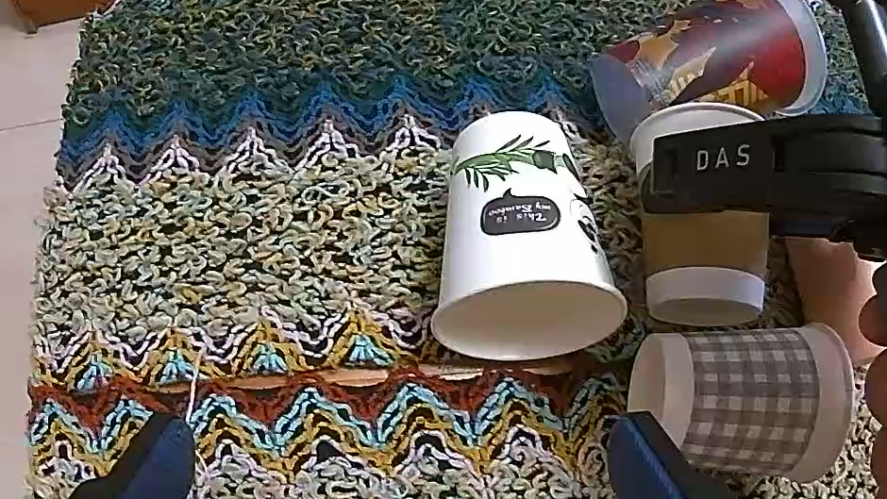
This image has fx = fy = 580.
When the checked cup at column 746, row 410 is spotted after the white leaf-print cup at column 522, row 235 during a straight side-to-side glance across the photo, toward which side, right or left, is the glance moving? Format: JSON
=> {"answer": "right"}
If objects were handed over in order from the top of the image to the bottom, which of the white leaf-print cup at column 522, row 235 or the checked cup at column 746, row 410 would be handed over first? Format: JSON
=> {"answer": "the white leaf-print cup"}
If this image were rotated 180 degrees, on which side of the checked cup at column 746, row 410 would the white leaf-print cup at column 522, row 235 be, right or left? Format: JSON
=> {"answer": "right"}
